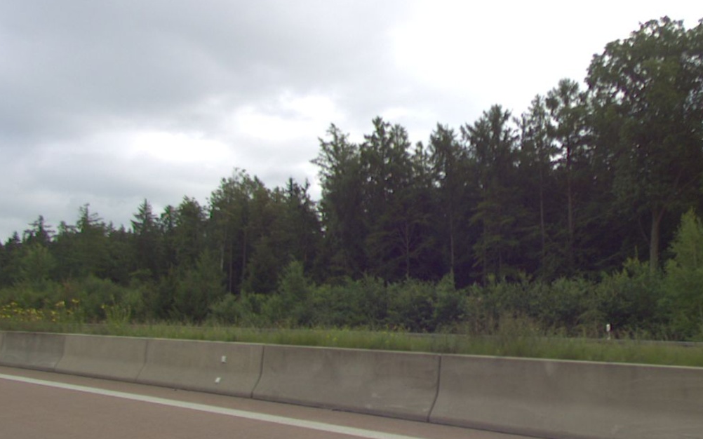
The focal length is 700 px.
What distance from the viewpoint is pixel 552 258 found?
229ft

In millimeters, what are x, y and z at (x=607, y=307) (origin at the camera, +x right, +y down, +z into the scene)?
(17073, 5657, 44903)

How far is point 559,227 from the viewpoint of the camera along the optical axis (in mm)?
75355

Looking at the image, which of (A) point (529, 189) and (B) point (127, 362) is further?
(A) point (529, 189)

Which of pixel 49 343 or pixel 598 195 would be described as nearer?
pixel 49 343

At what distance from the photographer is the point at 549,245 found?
72.8m

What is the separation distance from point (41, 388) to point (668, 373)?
10.9 meters

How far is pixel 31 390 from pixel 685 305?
1401 inches

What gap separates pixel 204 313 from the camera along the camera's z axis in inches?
3043

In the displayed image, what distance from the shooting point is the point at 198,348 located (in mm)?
12101

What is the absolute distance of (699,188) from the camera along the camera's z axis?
61.3 m

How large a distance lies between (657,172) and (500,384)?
5704cm

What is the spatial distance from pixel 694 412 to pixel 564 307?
1698 inches

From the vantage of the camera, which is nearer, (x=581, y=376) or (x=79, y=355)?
(x=581, y=376)

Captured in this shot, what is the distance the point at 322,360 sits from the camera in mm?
9858

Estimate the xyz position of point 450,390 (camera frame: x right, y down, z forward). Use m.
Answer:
(1.20, 2.00, 8.22)

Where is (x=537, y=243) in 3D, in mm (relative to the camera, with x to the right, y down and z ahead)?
(20997, 2582, 76977)

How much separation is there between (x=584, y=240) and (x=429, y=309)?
24.0 metres

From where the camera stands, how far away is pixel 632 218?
210 ft

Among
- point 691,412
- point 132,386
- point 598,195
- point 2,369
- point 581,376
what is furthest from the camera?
point 598,195

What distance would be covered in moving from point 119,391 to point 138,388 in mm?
384

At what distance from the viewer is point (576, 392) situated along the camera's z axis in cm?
705

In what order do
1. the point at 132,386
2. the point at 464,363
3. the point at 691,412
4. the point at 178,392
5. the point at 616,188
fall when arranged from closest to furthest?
the point at 691,412, the point at 464,363, the point at 178,392, the point at 132,386, the point at 616,188
